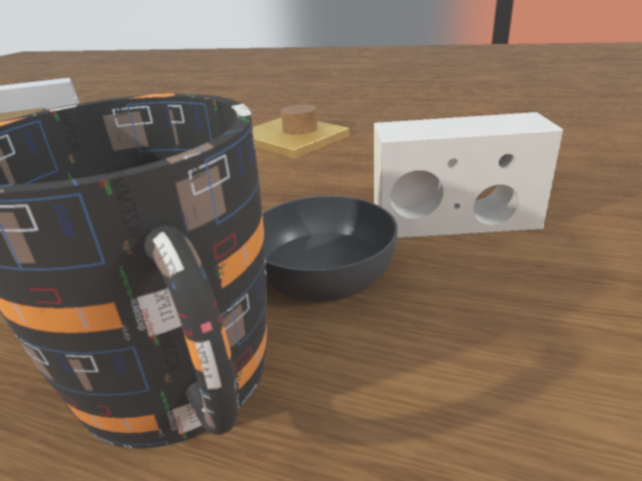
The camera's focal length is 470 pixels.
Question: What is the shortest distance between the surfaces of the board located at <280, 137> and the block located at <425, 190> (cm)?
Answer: 13.4 centimetres

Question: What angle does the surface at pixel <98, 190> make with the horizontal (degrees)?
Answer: 90°

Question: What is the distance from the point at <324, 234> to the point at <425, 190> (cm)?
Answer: 7.0 centimetres

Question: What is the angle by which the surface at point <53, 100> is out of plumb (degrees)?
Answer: 16°

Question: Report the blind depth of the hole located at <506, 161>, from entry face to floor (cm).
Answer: 1.4 centimetres

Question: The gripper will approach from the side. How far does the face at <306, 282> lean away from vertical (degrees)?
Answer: 7°

